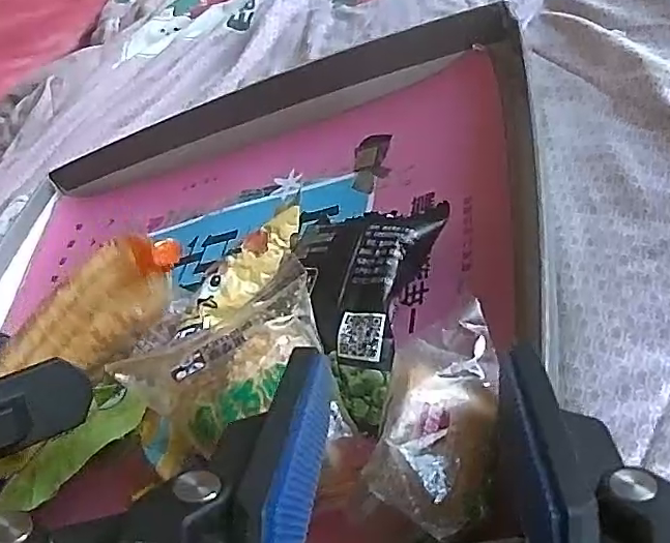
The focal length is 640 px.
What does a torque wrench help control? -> It helps control how tightly a bolt or nut is turned.
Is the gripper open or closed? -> Open
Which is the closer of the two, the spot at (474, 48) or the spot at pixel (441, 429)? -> the spot at pixel (441, 429)
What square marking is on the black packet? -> A QR code
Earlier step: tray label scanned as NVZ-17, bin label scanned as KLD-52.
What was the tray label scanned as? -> NVZ-17
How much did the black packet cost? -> I can't tell its price from the photo.
